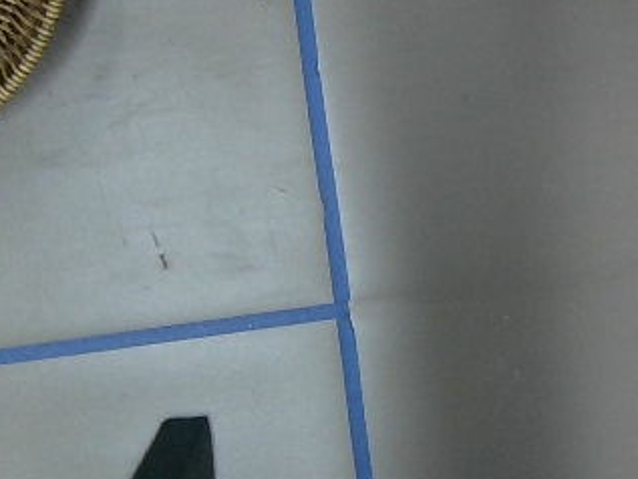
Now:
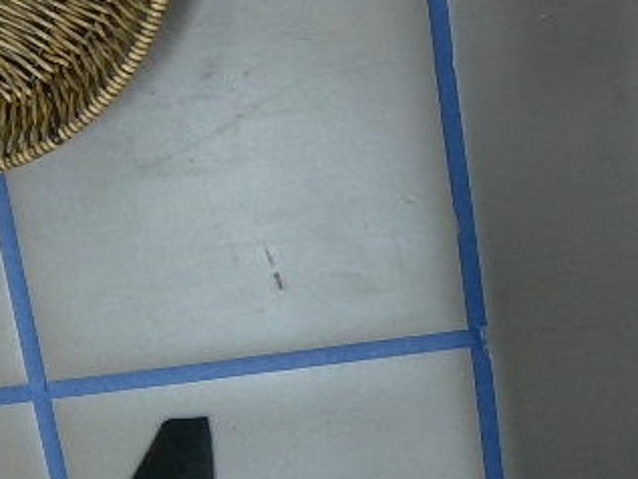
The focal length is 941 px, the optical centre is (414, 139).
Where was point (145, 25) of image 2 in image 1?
[41, 31]
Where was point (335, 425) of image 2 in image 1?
[215, 392]
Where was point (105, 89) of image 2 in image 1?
[4, 87]
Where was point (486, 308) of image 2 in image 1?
[349, 285]
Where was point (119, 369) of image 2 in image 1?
[18, 343]
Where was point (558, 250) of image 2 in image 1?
[412, 232]
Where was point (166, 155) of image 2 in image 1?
[62, 149]
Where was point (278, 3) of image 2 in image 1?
[163, 14]
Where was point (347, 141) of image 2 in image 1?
[224, 137]
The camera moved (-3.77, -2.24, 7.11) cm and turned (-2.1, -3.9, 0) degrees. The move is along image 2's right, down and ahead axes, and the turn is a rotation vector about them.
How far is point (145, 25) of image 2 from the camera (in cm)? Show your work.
Match in image 1: (41, 31)
Lens distortion: small
Corrected for the turn = (41, 31) rotated by (2.1, 3.9, 0) degrees = (112, -1)
Disparity in x = 112 - 145 = -33 px
Pixels from centre = 112 - 414 = -302 px
Depth = (focal length · move right - pixels from centre · move ahead) / disparity = (941 · (-3.77) - (-302) · 7.11) / (-33) = (-3547.57 - (-2147.22)) / (-33) = -1400.35 / (-33) = 42.4 cm
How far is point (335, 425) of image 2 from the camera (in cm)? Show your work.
Match in image 1: (215, 392)
Lens distortion: small
Corrected for the turn = (215, 392) rotated by (2.1, 3.9, 0) degrees = (283, 353)
Disparity in y = 353 - 425 = -72 px
Pixels from centre = 353 - 139 = 214 px
Depth = (focal length · move down - pixels from centre · move ahead) / disparity = (941 · (-2.24) - 214 · 7.11) / (-72) = (-2107.84 - 1521.54) / (-72) = -3629.38 / (-72) = 50.4 cm
